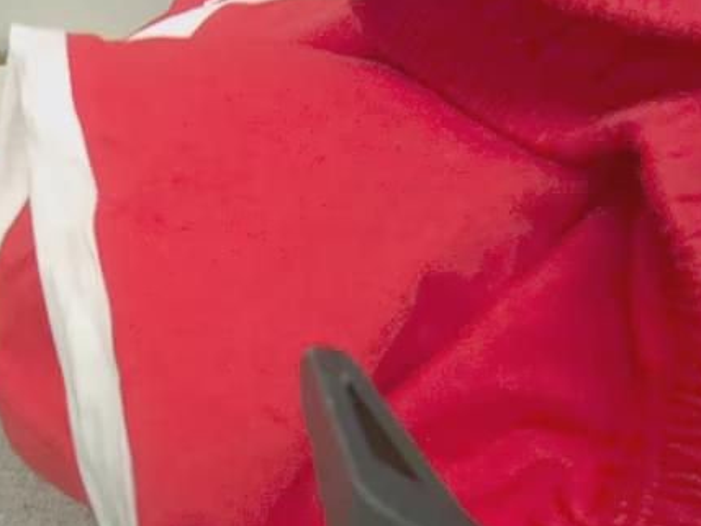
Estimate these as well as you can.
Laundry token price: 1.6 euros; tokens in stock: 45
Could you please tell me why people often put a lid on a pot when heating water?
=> A lid keeps heat in, so the water boils sooner.
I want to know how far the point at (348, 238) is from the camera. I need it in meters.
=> 0.148
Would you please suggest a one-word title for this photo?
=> Fabric
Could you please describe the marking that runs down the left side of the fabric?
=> A white stripe runs down the left side of the fabric.
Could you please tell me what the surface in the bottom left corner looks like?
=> A grey, textured surface
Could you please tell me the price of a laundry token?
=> 1.6 euros
